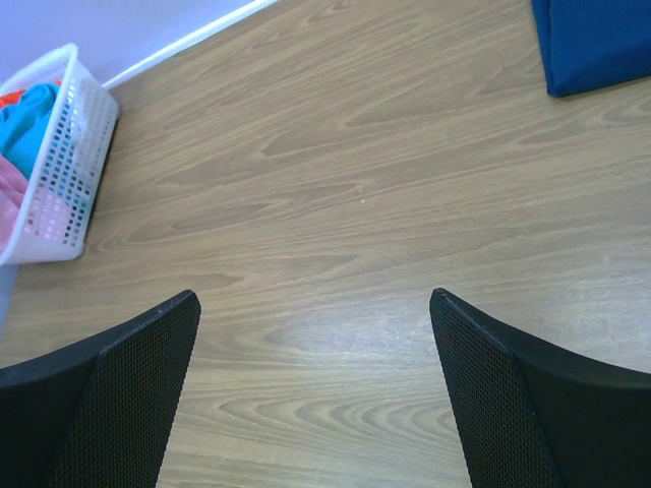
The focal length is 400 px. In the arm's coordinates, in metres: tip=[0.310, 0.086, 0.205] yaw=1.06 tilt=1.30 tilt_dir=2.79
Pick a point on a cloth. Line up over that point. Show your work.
Cloth: at (595, 41)
Spot straight below the gripper: (446, 351)
Gap right in the image ~ 0.141 m
Gap up in the image ~ 0.204 m
Image right, in the arm's axes = (cos(yaw), sin(yaw)) = (cos(1.06), sin(1.06)) = (0.489, 0.872)
Image up, in the arm's axes = (-sin(yaw), cos(yaw)) = (-0.872, 0.489)
Move = gap right * image right + gap up * image up = 0.141 * (0.489, 0.872) + 0.204 * (-0.872, 0.489) = (-0.109, 0.223) m
New position = tip + move = (0.310, 0.086) + (-0.109, 0.223) = (0.201, 0.309) m
Length of the move = sqrt((-0.109)**2 + 0.223**2) = 0.248 m
Lined up before moving (within 0.02 m)? 0.248 >= 0.02, so no
